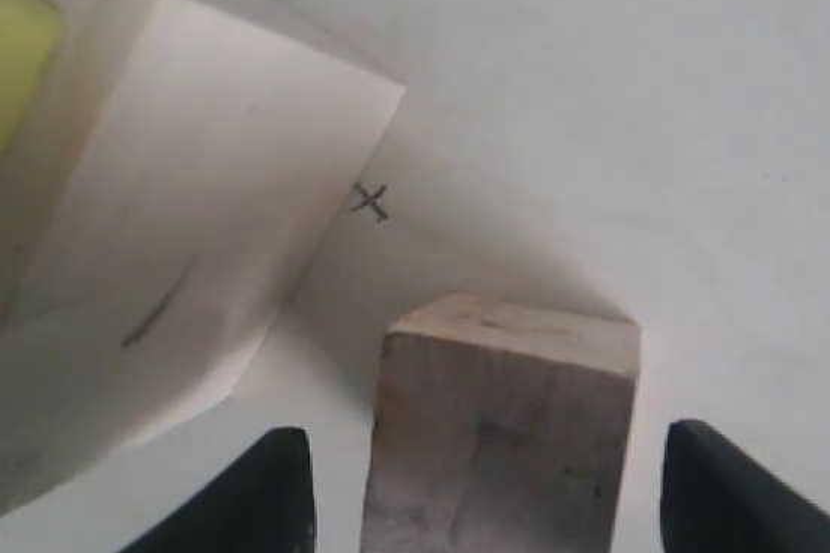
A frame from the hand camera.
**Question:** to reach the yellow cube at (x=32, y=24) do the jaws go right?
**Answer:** No.

